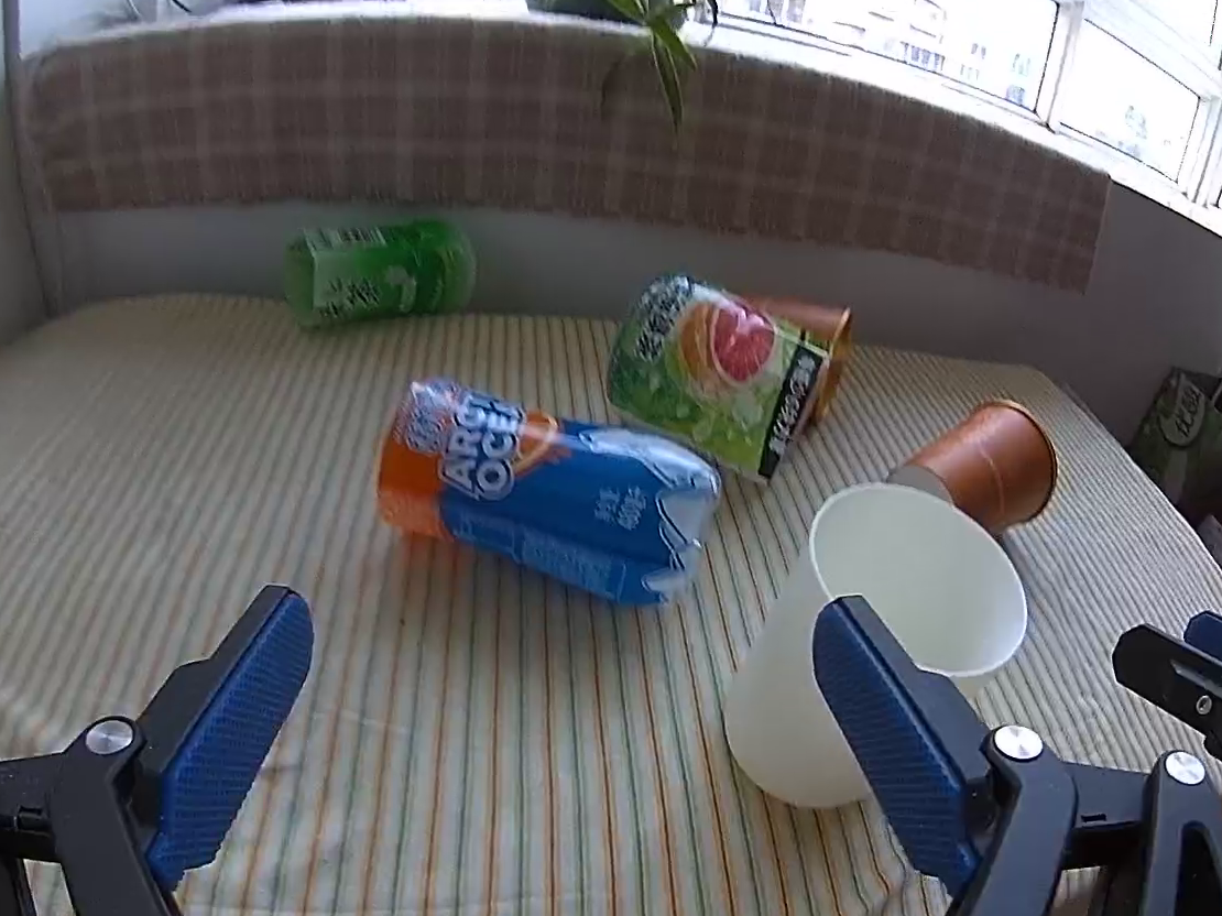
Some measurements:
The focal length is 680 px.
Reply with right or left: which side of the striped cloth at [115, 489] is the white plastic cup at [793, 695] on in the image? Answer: right
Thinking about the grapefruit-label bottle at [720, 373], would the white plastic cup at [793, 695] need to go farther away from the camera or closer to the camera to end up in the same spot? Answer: farther
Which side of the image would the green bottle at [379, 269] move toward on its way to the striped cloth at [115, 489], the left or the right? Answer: left
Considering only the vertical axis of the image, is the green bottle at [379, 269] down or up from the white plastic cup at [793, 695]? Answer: up
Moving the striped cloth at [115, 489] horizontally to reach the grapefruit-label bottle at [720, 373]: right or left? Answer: right
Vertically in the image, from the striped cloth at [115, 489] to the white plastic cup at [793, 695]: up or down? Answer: down
